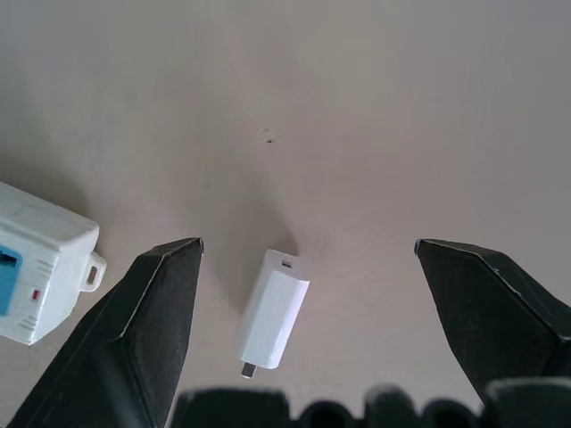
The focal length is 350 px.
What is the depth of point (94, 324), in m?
0.061
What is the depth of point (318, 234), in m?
0.199
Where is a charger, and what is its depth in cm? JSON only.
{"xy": [272, 308], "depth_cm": 16.5}
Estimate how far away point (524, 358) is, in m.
0.063
